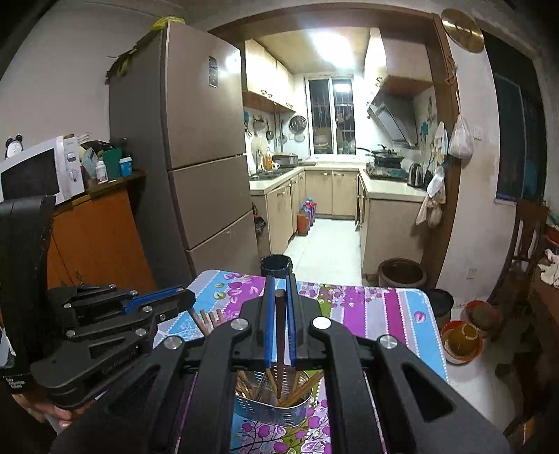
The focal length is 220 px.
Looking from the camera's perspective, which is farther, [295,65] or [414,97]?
[295,65]

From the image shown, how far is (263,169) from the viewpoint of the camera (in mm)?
2853

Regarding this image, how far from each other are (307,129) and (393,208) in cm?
228.5

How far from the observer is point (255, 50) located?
62.55 inches

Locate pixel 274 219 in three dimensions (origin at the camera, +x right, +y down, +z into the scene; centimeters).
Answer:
(-5.8, -10.5, 196.0)

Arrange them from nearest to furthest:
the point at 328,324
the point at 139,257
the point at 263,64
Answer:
the point at 328,324 → the point at 139,257 → the point at 263,64

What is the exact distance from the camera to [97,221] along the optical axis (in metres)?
0.633

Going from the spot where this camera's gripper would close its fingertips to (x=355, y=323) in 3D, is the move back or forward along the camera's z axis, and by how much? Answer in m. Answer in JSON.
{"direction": "forward", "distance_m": 0.364}

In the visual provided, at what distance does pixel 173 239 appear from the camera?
2.922 feet

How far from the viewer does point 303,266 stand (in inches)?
82.74

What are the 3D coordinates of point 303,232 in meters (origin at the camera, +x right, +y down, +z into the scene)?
(0.285, 0.023, 2.749)

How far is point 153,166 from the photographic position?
0.778 metres

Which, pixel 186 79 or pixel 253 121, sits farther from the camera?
pixel 253 121

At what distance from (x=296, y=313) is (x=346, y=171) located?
2.996m

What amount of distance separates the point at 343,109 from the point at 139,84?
3.125 m

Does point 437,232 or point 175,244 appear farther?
point 437,232

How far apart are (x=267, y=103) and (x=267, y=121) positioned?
67.6 centimetres

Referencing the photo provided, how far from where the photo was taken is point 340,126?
311.2 centimetres

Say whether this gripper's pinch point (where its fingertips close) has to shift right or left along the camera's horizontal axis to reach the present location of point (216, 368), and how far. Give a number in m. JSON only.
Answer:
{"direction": "left", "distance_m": 0.021}

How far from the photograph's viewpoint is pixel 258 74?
1.717 meters

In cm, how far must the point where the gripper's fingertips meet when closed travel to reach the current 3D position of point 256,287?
56.2

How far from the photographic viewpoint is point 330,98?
2.913 meters

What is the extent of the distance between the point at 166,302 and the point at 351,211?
10.204 ft

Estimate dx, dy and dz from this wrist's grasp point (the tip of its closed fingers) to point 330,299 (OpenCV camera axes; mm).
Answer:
(142, 163, 459)

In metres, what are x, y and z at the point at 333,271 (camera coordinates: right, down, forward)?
(0.492, 0.388, 1.970)

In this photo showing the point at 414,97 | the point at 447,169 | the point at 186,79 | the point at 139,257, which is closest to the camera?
the point at 186,79

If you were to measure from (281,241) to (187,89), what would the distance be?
5.636 ft
